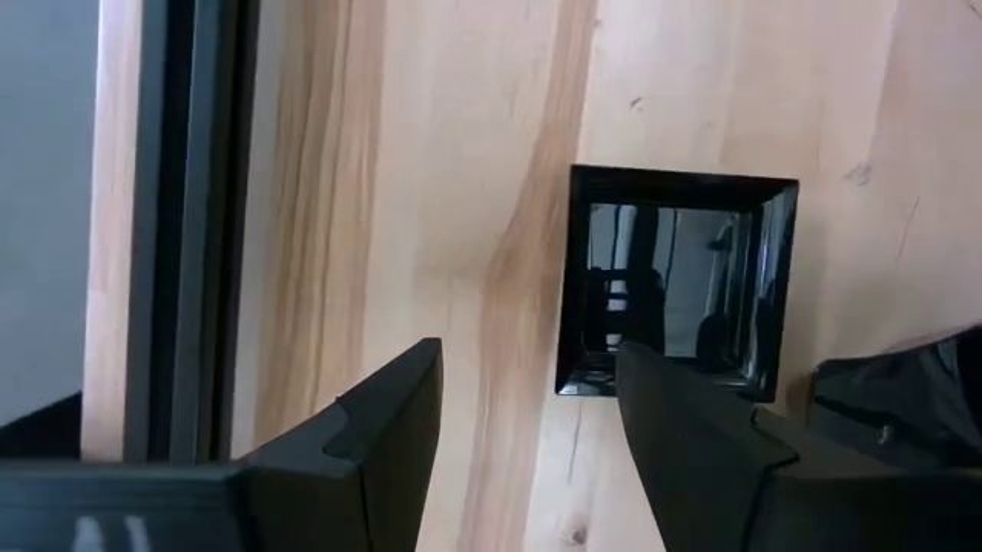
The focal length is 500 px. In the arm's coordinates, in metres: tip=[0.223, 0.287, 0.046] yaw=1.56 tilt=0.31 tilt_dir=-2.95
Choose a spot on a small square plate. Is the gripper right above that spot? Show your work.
Small square plate: at (674, 282)
Going straight down, the gripper lands at: (537, 338)
Gap right in the picture ≈ 0.040 m
Gap up in the picture ≈ 0.016 m
Picture right, in the arm's axes = (cos(yaw), sin(yaw)) = (cos(1.56), sin(1.56)) = (0.011, 1.000)
Picture up, in the arm's axes = (-sin(yaw), cos(yaw)) = (-1.000, 0.011)
Move = gap right × picture right + gap up × picture up = 0.040 × (0.011, 1.000) + 0.016 × (-1.000, 0.011) = (-0.016, 0.040) m
New position = tip + move = (0.223, 0.287) + (-0.016, 0.040) = (0.207, 0.327) m
Length of the move = √((-0.016)² + 0.040²) = 0.043 m
Lined up (within 0.02 m)? 0.043 ≥ 0.02, so no
